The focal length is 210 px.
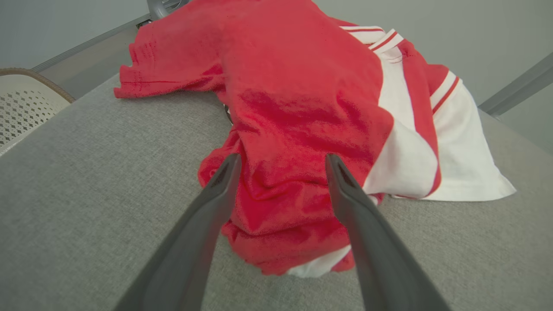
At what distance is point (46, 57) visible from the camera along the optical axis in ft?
1.460

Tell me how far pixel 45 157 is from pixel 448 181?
0.311 metres

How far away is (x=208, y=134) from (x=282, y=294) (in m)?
0.120

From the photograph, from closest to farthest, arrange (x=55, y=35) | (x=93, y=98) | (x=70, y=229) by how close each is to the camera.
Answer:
(x=70, y=229), (x=93, y=98), (x=55, y=35)

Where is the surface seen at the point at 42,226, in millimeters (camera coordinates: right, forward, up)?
(-136, 115, -45)

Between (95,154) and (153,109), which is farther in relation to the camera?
(153,109)

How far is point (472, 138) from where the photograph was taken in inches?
7.37

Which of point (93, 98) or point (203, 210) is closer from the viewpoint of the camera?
point (203, 210)

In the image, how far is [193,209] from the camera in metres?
0.074

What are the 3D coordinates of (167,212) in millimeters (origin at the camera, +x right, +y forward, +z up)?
(-68, 131, -40)

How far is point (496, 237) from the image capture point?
0.173 meters

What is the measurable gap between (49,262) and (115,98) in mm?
119

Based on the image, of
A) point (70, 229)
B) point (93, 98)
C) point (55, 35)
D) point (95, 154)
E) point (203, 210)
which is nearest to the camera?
point (203, 210)

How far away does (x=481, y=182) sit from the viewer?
19.0cm

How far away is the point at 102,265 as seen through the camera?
11.1cm

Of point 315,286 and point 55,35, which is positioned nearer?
point 315,286

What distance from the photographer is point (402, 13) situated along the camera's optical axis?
1.439 ft

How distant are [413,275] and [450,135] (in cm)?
18.0

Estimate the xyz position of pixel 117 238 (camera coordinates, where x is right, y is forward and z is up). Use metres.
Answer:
(-0.092, 0.119, -0.052)

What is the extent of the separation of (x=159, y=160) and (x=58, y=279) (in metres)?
0.083

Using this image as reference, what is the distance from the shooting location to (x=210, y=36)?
0.173 m

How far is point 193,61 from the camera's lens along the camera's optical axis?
0.178 meters

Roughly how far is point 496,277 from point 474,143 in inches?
4.43
